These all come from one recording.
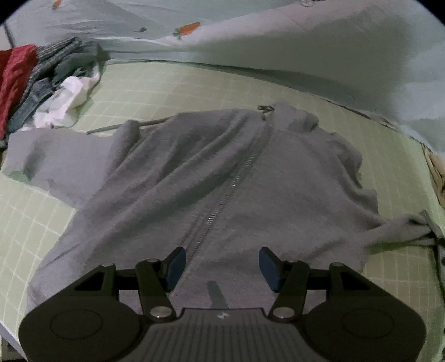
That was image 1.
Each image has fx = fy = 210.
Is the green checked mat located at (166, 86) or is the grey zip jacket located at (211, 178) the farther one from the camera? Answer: the green checked mat
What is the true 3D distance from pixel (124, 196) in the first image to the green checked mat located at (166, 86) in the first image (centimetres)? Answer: 29.2 centimeters
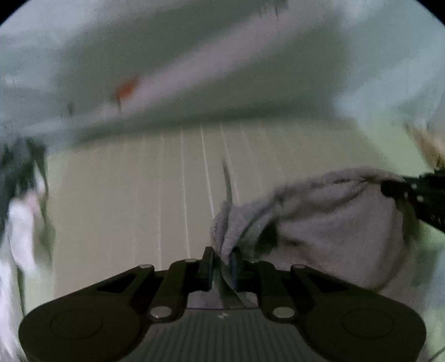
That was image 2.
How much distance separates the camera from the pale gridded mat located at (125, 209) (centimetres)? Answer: 29.6 centimeters
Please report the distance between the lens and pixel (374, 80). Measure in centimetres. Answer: 32.3 centimeters
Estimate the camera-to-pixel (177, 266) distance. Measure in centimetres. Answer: 9.2 centimeters
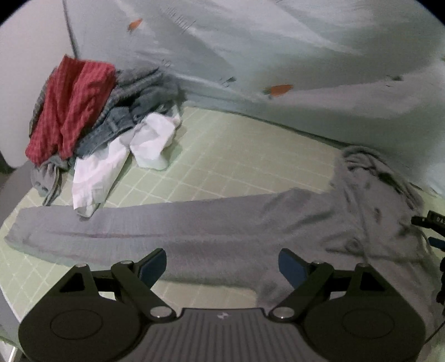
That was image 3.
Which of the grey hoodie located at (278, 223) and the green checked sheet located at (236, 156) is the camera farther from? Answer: the green checked sheet
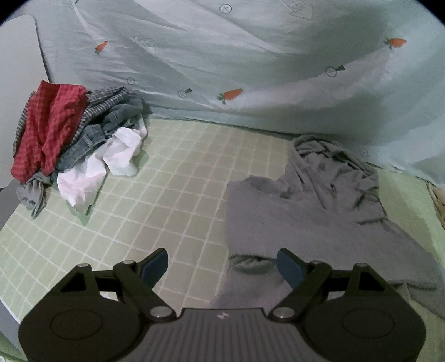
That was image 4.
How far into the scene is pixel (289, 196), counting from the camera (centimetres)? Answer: 37.6 centimeters
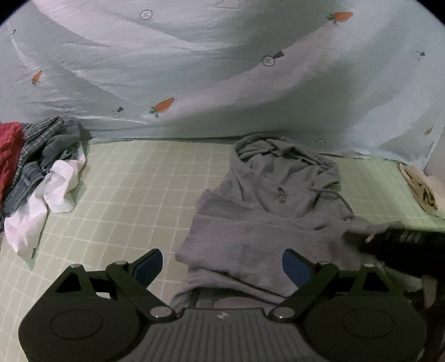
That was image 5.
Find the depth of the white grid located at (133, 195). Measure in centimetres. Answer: 38.3 centimeters
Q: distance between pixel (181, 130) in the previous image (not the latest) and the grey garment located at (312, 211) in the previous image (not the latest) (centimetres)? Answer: 40.8 centimeters
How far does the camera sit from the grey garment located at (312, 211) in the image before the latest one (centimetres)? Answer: 35.0 centimeters
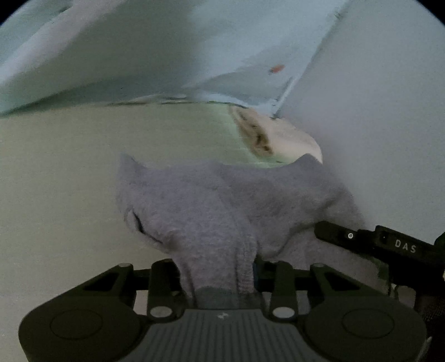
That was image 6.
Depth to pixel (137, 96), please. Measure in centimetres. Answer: 40.7 centimeters
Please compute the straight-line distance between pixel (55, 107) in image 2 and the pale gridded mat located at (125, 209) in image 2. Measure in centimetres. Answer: 25.2 centimeters
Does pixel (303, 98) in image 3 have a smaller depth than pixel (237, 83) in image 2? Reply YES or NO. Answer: NO
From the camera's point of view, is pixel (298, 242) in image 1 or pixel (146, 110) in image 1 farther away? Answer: pixel (146, 110) in image 1
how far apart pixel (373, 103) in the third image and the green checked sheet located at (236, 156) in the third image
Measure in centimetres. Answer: 33.9 centimeters
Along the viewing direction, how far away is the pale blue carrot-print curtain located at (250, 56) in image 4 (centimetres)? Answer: 39.5 centimeters
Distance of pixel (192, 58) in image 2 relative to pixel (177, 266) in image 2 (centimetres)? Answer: 30.4 centimeters
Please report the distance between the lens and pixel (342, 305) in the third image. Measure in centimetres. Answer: 5.7 centimeters
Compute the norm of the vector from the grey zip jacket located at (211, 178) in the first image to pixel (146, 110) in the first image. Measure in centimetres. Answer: 22.5 centimeters
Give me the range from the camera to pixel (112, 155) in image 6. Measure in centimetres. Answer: 27.2 centimeters
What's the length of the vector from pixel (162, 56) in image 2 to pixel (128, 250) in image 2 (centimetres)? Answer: 29.0 centimeters
